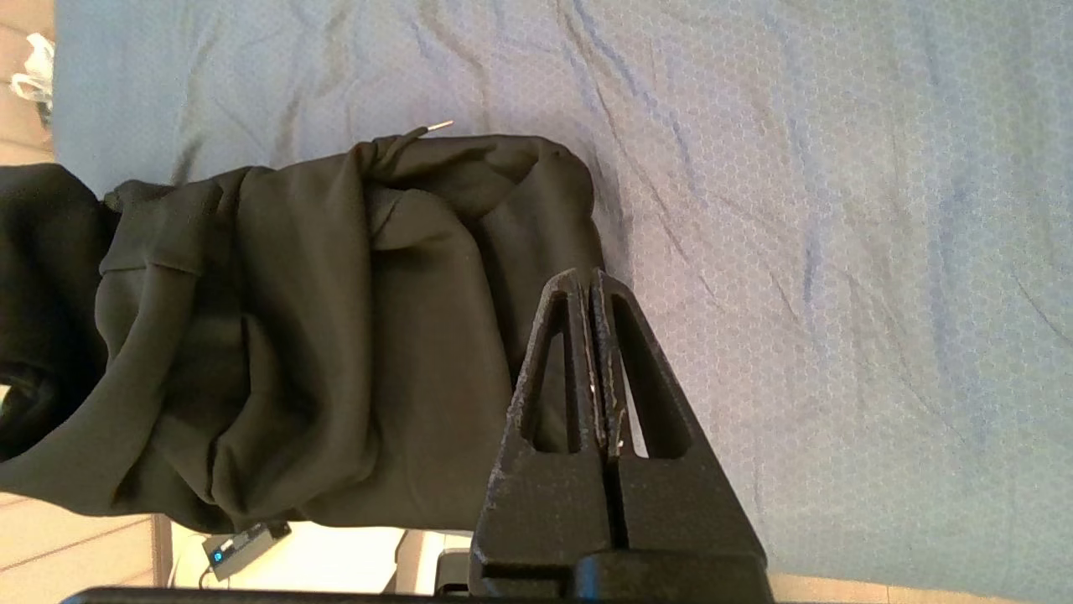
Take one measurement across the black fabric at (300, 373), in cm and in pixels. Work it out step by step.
Real size ≈ 25.9 cm
Opposite edges: (298, 164), (302, 517)
Size in the image = √((302 - 298)² + (517 - 164)²) = 353 px
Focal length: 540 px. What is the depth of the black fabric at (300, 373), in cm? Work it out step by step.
Depth = focal length · real size / size in the image = 540 · 25.9 / 353 = 39.6 cm
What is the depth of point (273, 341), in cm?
39.4
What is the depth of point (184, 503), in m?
0.374
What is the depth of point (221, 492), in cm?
35.1
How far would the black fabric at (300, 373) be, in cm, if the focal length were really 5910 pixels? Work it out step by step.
Depth = focal length · real size / size in the image = 5910 · 25.9 / 353 = 433.6 cm
